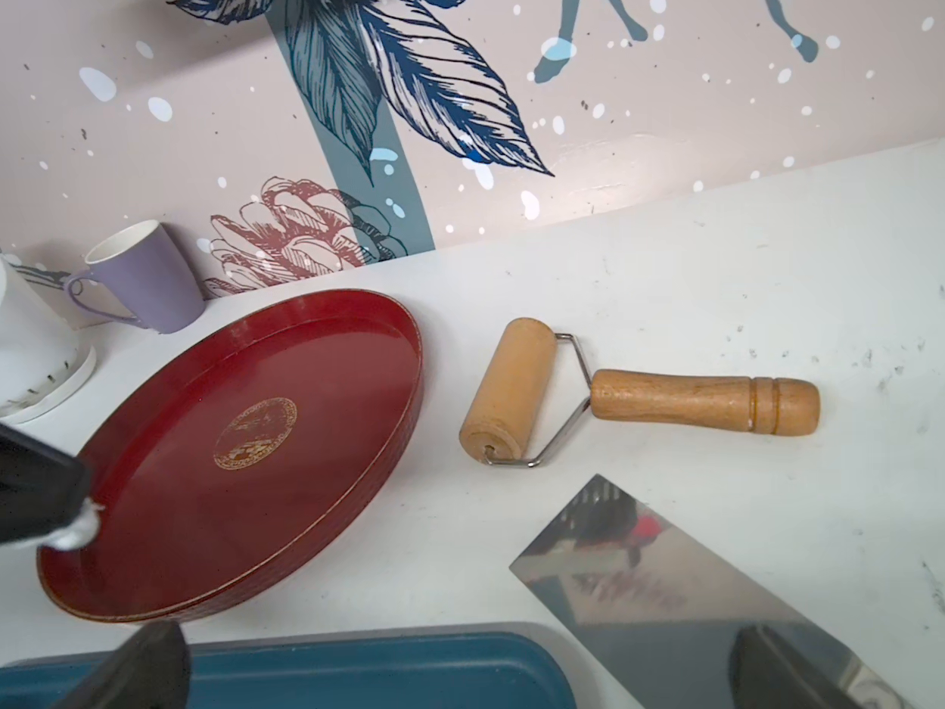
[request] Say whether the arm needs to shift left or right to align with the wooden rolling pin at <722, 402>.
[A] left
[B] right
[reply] [B] right
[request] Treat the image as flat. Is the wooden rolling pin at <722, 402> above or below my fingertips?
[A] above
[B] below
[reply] [A] above
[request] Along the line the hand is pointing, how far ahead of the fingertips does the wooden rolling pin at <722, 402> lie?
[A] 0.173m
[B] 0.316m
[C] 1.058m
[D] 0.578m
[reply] [A] 0.173m
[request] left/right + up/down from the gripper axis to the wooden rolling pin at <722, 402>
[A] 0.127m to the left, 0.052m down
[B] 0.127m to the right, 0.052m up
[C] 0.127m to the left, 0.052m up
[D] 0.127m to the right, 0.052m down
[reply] [D] 0.127m to the right, 0.052m down
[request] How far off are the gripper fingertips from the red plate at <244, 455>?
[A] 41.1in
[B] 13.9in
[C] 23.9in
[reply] [B] 13.9in
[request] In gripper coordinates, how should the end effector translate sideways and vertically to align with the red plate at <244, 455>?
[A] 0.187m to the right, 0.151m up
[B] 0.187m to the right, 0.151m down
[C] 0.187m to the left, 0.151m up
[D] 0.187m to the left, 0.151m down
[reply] [D] 0.187m to the left, 0.151m down
